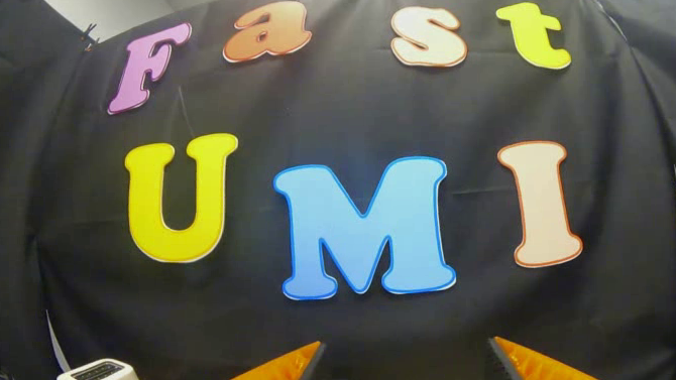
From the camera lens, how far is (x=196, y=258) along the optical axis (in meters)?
0.636

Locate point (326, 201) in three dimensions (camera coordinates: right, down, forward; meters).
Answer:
(-0.023, 0.024, 0.630)

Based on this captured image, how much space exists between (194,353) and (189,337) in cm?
4.6

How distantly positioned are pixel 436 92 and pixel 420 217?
0.313 meters

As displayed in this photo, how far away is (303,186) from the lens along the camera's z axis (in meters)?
0.641

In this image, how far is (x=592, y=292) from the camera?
50.3cm

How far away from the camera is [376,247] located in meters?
0.601

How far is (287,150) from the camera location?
66.1 cm

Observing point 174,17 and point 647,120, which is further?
point 174,17

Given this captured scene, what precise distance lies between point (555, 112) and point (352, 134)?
47.3 centimetres

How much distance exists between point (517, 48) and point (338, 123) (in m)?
0.509

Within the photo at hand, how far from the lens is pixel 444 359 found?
53.7cm

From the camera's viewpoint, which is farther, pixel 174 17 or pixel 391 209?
pixel 174 17

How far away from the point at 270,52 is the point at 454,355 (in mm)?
875

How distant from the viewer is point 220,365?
0.594 meters

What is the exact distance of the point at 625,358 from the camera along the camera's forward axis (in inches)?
17.04

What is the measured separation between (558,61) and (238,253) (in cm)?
92.7

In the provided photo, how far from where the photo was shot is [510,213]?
577 mm

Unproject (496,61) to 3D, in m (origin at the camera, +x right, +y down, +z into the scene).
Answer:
(0.363, -0.360, 0.654)

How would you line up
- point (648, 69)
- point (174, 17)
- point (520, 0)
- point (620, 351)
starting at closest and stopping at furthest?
point (620, 351)
point (648, 69)
point (520, 0)
point (174, 17)

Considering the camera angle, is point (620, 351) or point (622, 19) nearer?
point (620, 351)

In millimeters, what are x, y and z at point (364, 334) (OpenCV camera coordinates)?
(43, 317, 572)

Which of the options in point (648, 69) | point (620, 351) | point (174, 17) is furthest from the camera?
point (174, 17)
